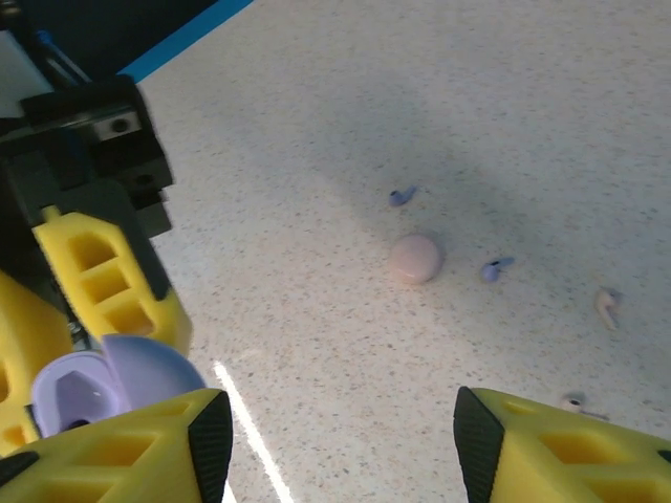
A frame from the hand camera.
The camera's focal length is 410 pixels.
Seen from the camera, the pink case at (415, 258) lies at a depth of 0.378 metres.
The estimated depth of the table at (315, 126) from the camera is 0.501 metres.
The estimated distance from the spot at pixel (305, 23) to the pink case at (415, 258) is 0.411 metres.
Of the spot at pixel (594, 140) and the spot at pixel (86, 235), the camera is closer to the spot at pixel (86, 235).
The camera sees the spot at pixel (126, 155) at a depth of 0.145 metres.
